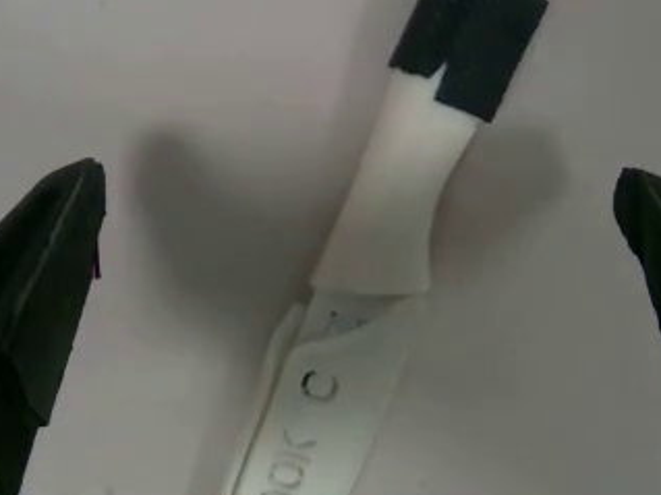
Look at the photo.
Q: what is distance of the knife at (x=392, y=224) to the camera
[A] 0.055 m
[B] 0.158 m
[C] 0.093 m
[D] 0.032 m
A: [B]
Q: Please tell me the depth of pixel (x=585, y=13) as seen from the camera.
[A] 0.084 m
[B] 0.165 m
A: [B]
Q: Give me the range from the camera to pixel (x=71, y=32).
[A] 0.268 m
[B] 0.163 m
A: [B]
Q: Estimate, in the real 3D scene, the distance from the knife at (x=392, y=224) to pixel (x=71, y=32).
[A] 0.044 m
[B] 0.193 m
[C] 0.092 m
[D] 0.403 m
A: [C]
